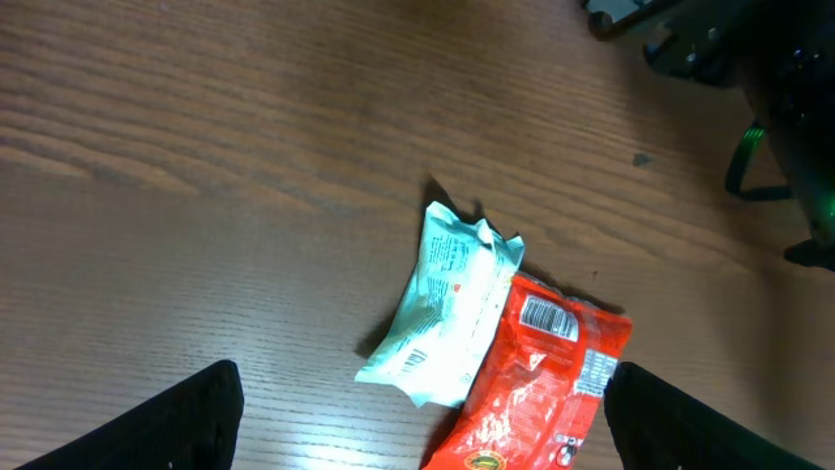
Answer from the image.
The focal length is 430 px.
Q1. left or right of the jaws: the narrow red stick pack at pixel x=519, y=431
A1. right

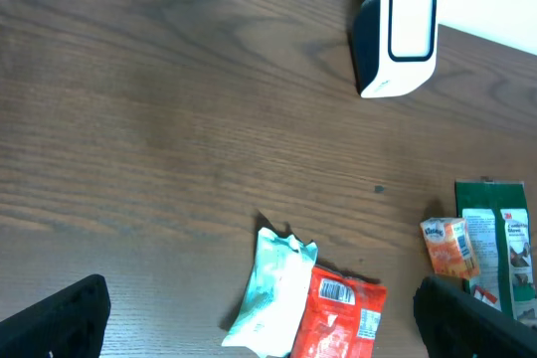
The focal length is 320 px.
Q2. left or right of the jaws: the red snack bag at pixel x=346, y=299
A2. right

